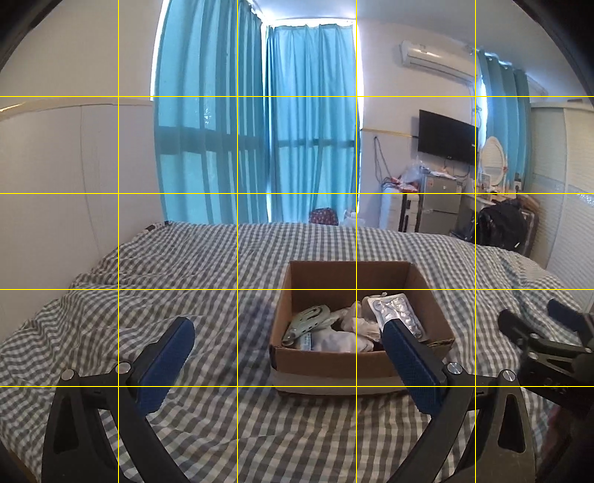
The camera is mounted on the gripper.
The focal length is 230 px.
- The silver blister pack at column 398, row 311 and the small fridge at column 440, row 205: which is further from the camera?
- the small fridge
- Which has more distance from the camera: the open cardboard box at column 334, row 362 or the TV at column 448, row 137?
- the TV
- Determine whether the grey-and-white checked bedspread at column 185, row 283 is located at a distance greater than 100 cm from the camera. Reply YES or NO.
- NO
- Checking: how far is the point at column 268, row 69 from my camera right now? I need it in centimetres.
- 172.8 cm
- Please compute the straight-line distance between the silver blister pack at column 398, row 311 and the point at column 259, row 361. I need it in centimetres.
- 21.4 cm
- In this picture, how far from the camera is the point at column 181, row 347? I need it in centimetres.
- 8.8 cm
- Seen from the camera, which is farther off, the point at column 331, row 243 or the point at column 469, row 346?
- the point at column 331, row 243
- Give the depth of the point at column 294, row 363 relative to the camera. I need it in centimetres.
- 21.9 cm
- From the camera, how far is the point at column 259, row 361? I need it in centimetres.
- 31.0 cm
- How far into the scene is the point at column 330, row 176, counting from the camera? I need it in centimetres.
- 222.8 cm
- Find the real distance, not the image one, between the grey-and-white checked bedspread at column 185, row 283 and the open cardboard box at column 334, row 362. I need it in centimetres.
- 37.7 cm
